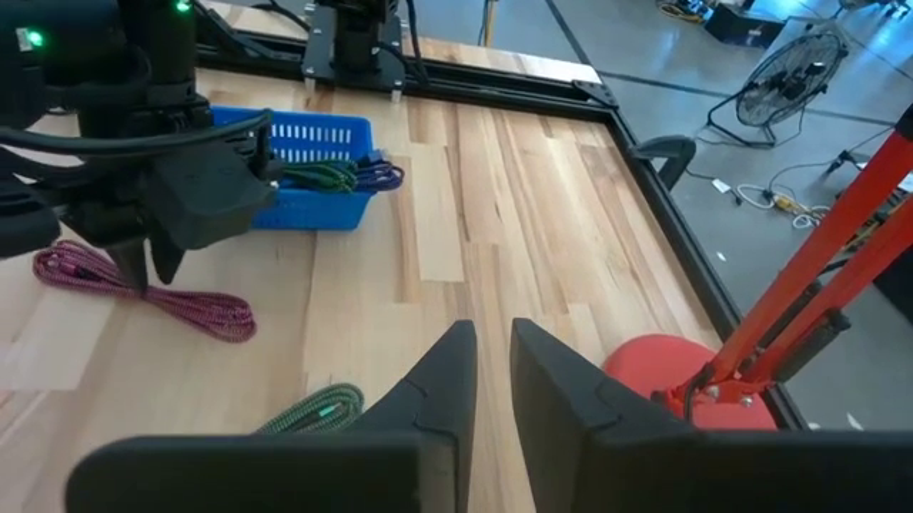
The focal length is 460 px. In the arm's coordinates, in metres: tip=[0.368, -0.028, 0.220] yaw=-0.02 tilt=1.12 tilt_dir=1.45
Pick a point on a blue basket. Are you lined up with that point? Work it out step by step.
Blue basket: at (311, 136)
Spot straight below the gripper: below the image
Error right in the image ≈ -0.117 m
Error up in the image ≈ 0.341 m
Image right, in the arm's axes = (cos(yaw), sin(yaw)) = (cos(-0.02), sin(-0.02)) = (1.000, -0.020)
Image up, in the arm's axes = (-sin(yaw), cos(yaw)) = (0.020, 1.000)
Move = error right * image right + error up * image up = -0.117 * (1.000, -0.020) + 0.341 * (0.020, 1.000) = (-0.110, 0.343) m
New position = tip + move = (0.368, -0.028) + (-0.110, 0.343) = (0.258, 0.315) m
Distance to move = sqrt((-0.110)^2 + 0.343^2) = 0.360 m
Lined up (within 0.02 m)? 0.360 >= 0.02, so no
